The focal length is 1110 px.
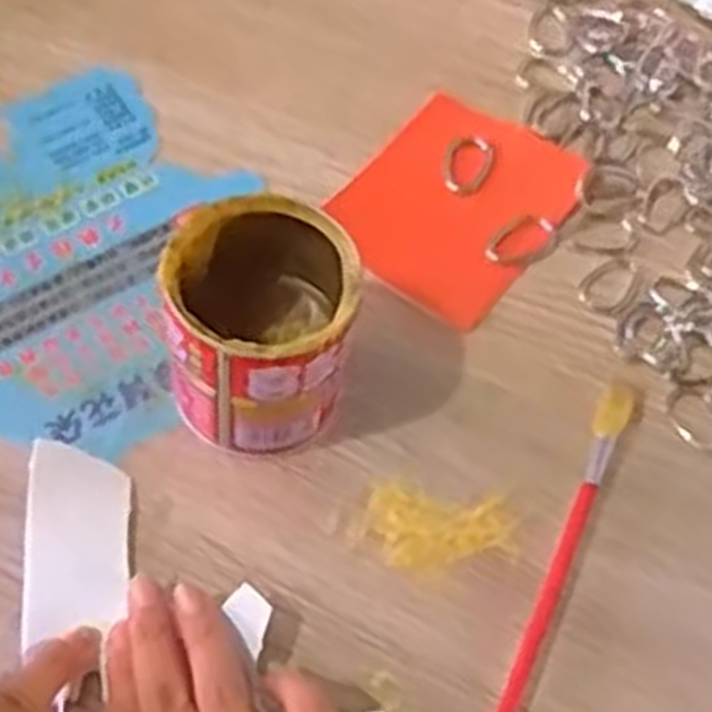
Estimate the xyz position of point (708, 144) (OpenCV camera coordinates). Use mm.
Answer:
(143, -85, 492)

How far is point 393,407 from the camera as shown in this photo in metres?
0.421

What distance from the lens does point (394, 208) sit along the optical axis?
467 mm

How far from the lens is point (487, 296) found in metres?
0.451

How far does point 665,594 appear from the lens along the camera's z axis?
39.0cm

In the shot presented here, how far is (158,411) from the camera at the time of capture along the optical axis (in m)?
0.413

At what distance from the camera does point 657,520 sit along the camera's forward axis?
1.330 ft

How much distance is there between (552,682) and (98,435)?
0.183 m

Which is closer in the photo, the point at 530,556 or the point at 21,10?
the point at 530,556

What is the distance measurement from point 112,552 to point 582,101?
28.2cm

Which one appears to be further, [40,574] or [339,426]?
[339,426]

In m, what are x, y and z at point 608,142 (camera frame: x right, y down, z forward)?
(0.105, -0.088, 0.498)

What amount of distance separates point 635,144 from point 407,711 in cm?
26.4

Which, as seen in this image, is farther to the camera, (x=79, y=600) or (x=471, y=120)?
(x=471, y=120)

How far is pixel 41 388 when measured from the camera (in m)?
0.413

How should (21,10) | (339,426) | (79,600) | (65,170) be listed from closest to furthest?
(79,600) < (339,426) < (65,170) < (21,10)

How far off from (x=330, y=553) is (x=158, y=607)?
0.218 ft

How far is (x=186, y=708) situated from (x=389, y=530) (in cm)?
10.3

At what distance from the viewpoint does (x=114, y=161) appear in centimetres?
47.0

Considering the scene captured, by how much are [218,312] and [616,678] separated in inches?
7.39

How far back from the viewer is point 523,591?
0.382 metres

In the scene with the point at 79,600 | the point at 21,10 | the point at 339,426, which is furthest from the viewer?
the point at 21,10

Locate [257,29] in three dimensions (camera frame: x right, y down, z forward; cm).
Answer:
(-4.5, -14.5, 52.1)
